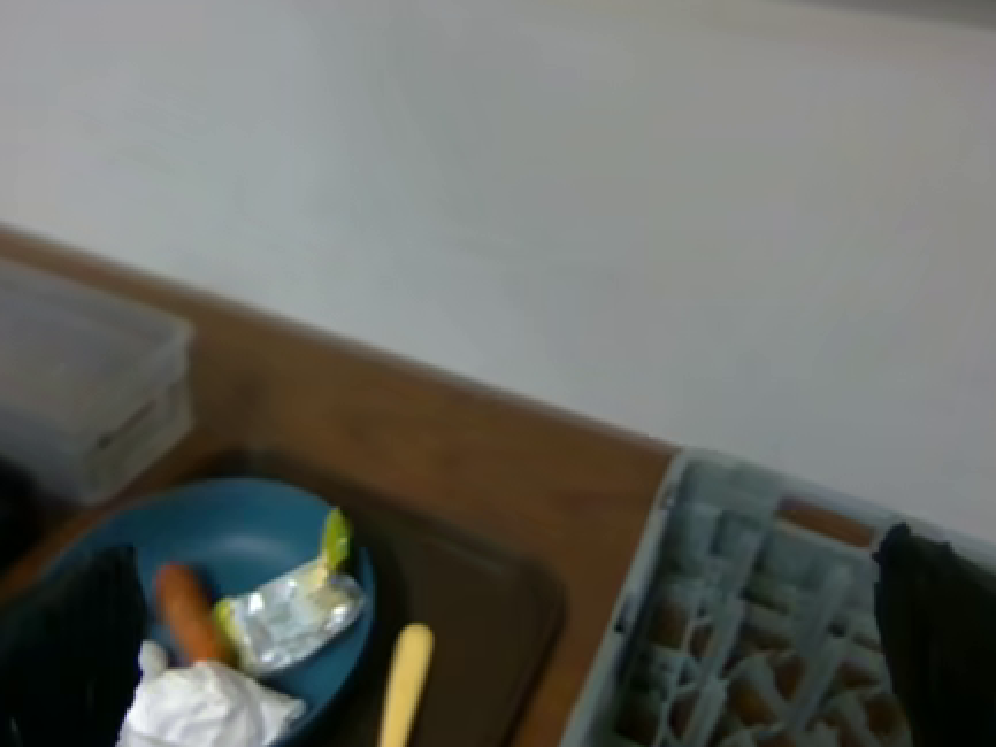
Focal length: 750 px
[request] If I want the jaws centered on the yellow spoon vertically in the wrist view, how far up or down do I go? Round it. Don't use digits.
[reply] thirty centimetres down
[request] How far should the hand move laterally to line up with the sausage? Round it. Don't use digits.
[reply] nineteen centimetres to the left
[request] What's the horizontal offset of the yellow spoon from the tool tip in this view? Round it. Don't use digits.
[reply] five centimetres to the left
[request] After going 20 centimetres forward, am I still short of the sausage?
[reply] yes
